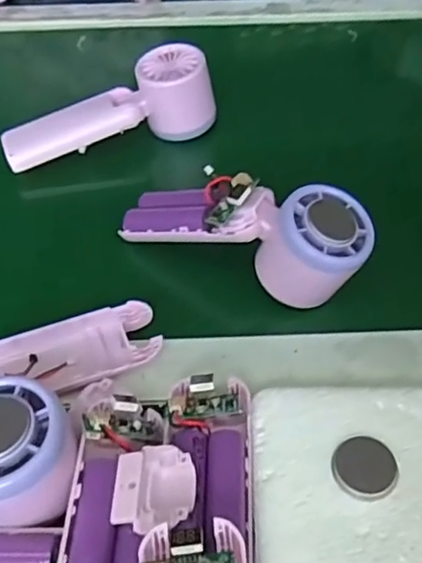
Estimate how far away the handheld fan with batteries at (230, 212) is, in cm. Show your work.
Endpoints: (142, 194), (351, 278)
True span ≈ 13.6 cm
Apparent span = √((351 − 142)² + (278 − 194)²) = 225 px
Focal length ≈ 600 px
Distance = focal length × true span ÷ apparent span = 600 × 13.6 ÷ 225 = 36.3 cm
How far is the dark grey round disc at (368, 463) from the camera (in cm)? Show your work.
Endpoints: (331, 467), (398, 467)
True span ≈ 3.2 cm
Apparent span = 398 − 331 = 67 px
Distance = focal length × true span ÷ apparent span = 600 × 3.2 ÷ 67 = 28.7 cm
